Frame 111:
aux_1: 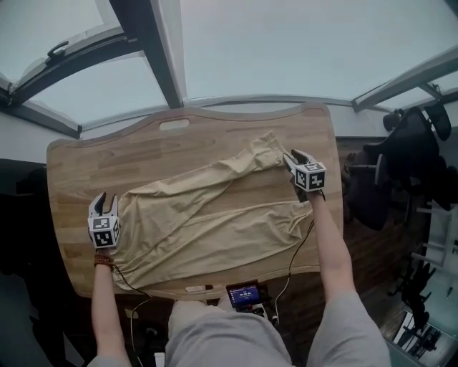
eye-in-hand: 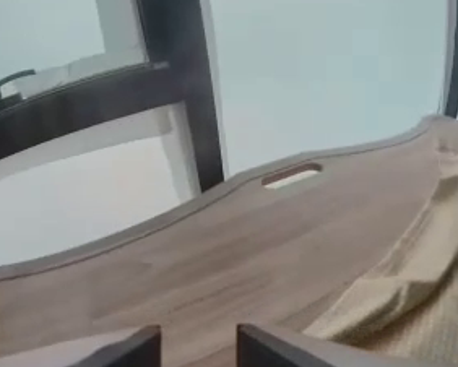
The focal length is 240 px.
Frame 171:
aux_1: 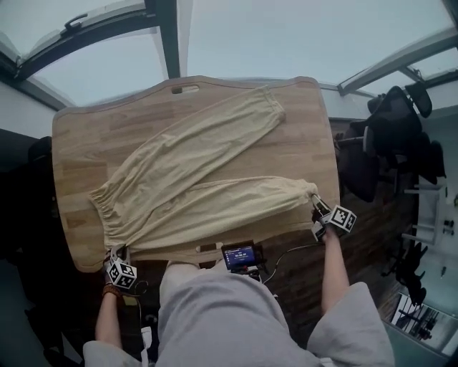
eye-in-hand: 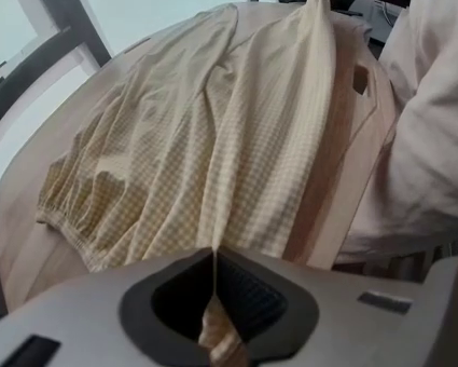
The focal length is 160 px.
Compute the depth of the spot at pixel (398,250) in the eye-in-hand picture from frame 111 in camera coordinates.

The distance between the camera and the spot at pixel (398,250) in the eye-in-hand picture from frame 111 comes out to 9.9 inches.

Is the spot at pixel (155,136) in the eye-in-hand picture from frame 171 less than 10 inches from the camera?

Yes

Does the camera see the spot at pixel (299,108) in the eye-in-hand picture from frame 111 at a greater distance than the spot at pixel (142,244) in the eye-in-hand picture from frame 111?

Yes

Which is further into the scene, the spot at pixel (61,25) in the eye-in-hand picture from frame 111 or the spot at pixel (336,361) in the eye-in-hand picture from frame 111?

Of the spot at pixel (61,25) in the eye-in-hand picture from frame 111 and the spot at pixel (336,361) in the eye-in-hand picture from frame 111, the one with the larger depth is the spot at pixel (61,25) in the eye-in-hand picture from frame 111.

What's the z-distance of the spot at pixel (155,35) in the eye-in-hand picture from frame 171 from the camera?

The distance from the camera to the spot at pixel (155,35) in the eye-in-hand picture from frame 171 is 17.3 inches.

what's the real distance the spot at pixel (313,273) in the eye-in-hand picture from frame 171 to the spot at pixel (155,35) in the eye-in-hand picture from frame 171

The spot at pixel (313,273) in the eye-in-hand picture from frame 171 and the spot at pixel (155,35) in the eye-in-hand picture from frame 171 are 31.0 inches apart.

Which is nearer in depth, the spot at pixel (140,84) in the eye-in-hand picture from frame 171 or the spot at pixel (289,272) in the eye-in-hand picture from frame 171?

For the spot at pixel (140,84) in the eye-in-hand picture from frame 171 versus the spot at pixel (289,272) in the eye-in-hand picture from frame 171, closer to the camera is the spot at pixel (289,272) in the eye-in-hand picture from frame 171.

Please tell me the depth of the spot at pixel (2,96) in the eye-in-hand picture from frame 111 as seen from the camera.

The depth at the spot at pixel (2,96) in the eye-in-hand picture from frame 111 is 16.9 inches.

